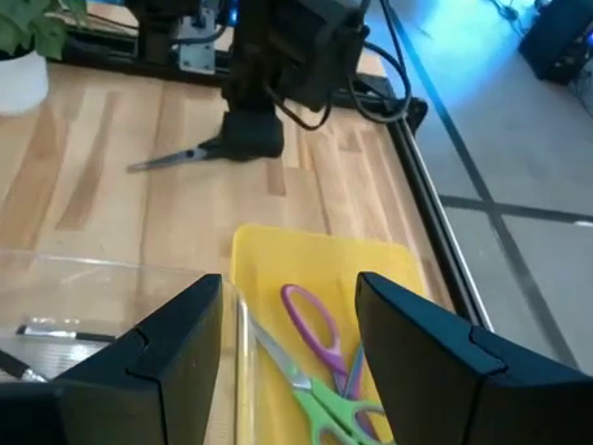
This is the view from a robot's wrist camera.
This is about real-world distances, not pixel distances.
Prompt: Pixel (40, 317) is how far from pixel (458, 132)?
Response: 96.6 inches

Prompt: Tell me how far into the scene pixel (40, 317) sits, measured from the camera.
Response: 13.9 inches

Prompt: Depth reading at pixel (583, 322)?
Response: 70.9 inches

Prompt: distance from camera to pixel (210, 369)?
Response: 3.5 inches

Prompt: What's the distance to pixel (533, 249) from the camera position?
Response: 78.7 inches

